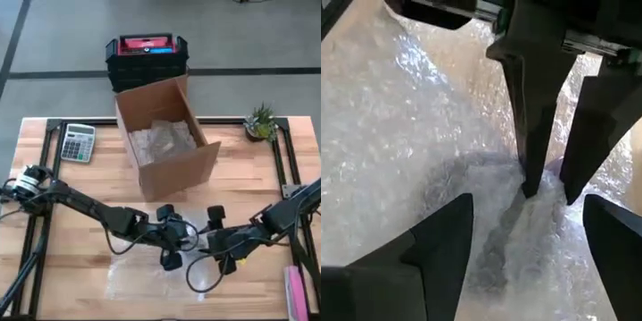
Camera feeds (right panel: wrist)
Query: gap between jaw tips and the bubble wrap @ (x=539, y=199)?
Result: I estimate 42mm.
